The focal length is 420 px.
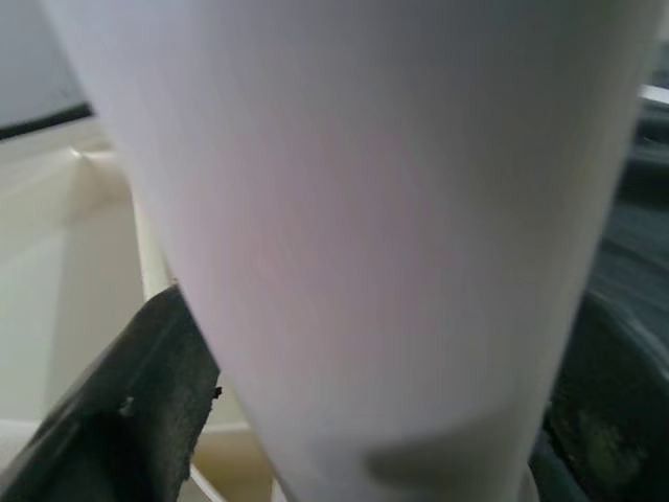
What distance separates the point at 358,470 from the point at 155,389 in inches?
1.25

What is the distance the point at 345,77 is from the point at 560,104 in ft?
0.067

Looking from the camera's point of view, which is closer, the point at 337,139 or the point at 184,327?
the point at 337,139

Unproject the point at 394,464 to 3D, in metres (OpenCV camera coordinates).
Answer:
(0.008, 0.031, 0.059)

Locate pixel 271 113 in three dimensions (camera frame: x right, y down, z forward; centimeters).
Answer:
(-0.6, -1.3, 4.3)

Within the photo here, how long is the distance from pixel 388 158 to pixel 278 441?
0.047 metres

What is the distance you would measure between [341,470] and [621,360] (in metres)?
0.045

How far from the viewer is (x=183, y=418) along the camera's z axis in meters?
0.067

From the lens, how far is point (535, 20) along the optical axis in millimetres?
35

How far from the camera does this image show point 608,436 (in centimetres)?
6.5

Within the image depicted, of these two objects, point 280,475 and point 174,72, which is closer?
point 174,72

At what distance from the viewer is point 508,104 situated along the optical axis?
0.128 ft

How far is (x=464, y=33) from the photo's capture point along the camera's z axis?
36mm

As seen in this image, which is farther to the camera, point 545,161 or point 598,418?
point 598,418

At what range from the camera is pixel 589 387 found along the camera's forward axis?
67 mm

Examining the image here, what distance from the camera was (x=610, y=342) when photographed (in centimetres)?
6.4

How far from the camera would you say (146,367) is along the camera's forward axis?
6.0 cm

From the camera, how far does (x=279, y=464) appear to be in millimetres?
69

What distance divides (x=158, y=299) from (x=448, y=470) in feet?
0.175

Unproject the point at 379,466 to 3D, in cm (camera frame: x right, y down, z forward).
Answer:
(0.6, 3.1, 5.9)
